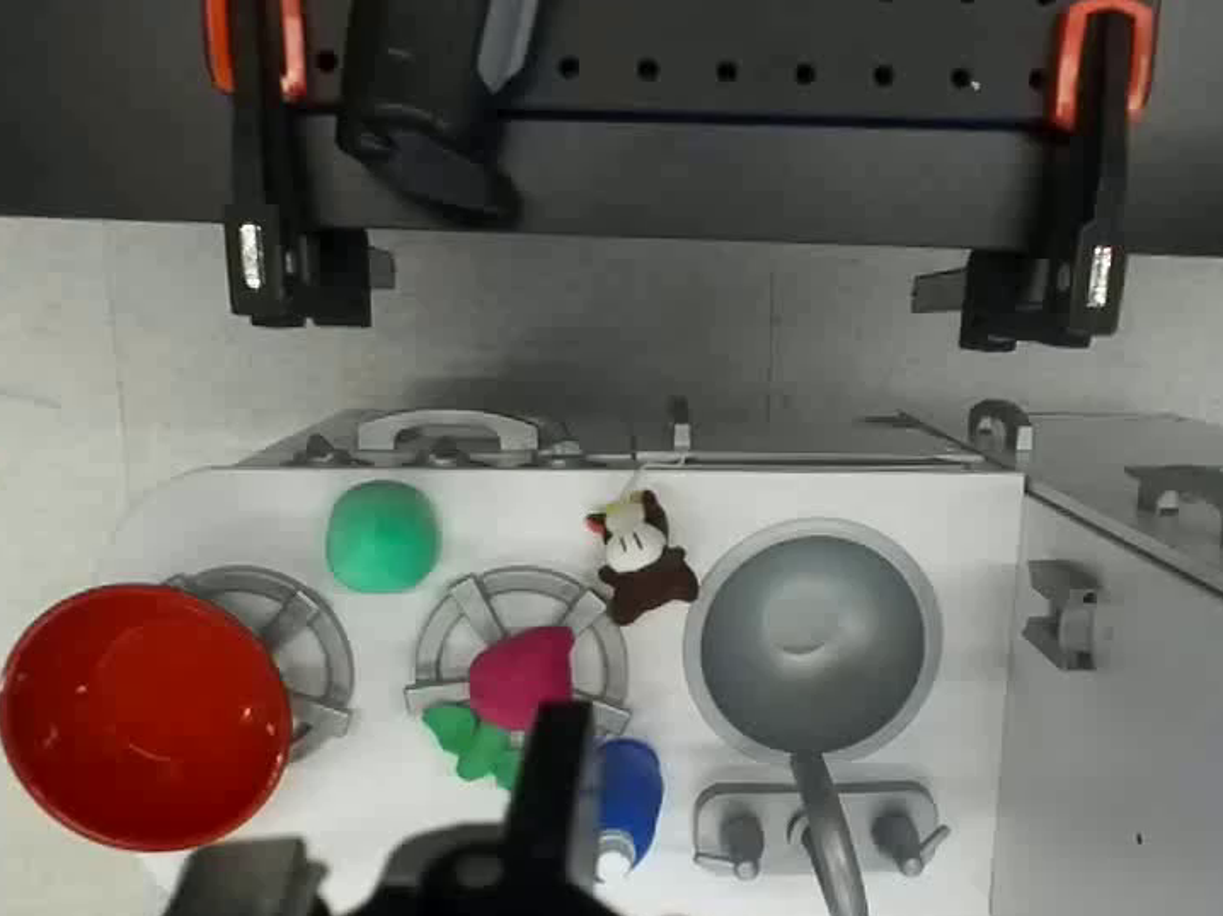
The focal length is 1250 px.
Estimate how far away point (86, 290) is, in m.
1.122
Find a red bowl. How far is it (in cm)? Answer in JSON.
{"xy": [143, 709], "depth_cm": 74.8}
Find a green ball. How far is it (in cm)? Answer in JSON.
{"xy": [385, 542], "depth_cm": 70.5}
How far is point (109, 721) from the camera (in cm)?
74.1
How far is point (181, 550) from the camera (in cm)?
75.0
